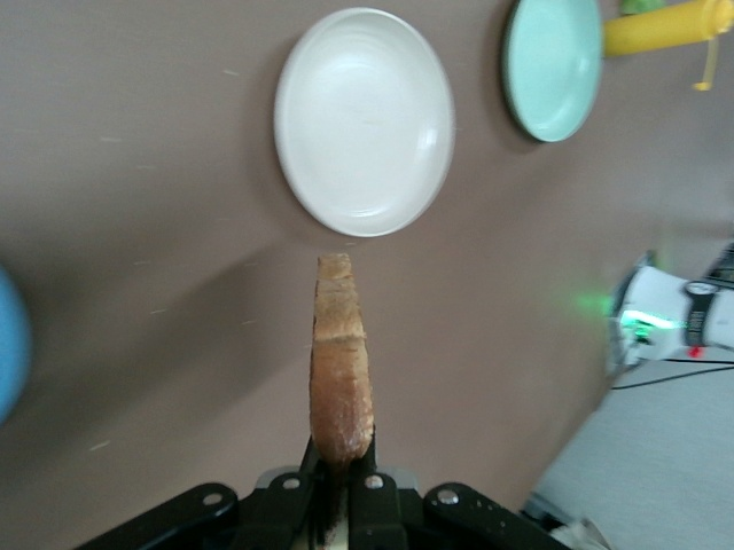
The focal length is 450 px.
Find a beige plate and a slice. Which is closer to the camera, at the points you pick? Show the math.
Beige plate: pixel (365, 120), depth ≈ 43.0 cm
Slice: pixel (340, 361), depth ≈ 13.1 cm
Depths: 13.1 < 43.0
Closer to the camera: slice
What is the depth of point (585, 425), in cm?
103.2
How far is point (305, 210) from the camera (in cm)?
41.9
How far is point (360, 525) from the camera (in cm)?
9.3
